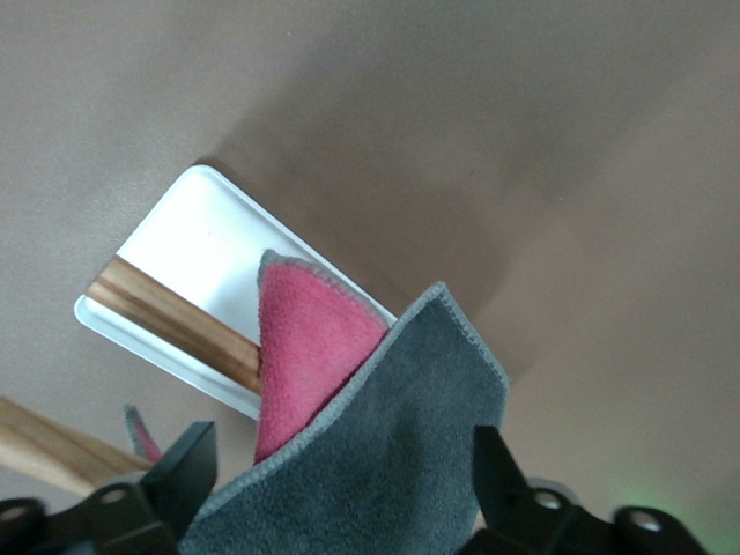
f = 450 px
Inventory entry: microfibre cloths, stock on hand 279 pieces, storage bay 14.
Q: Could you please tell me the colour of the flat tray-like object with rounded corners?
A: The flat tray-like object is white.
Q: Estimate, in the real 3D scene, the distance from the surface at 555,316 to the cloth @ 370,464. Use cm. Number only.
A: 19.9
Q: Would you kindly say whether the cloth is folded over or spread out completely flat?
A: It is folded over.
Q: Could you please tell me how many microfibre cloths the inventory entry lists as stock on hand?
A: The entry lists 279 pieces in stock.
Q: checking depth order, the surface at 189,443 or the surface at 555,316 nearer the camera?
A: surface at 189,443
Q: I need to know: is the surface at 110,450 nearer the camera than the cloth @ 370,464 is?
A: yes
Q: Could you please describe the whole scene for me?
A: A two-sided cloth, grey on one side and pink on the other, is in front of a white, flat, rectangular object with rounded corners. A piece of wood lies across the white object, and more wood is visible at the lower left. The background is a plain brownish-grey surface, and dark gripper fingers appear along the bottom edge.
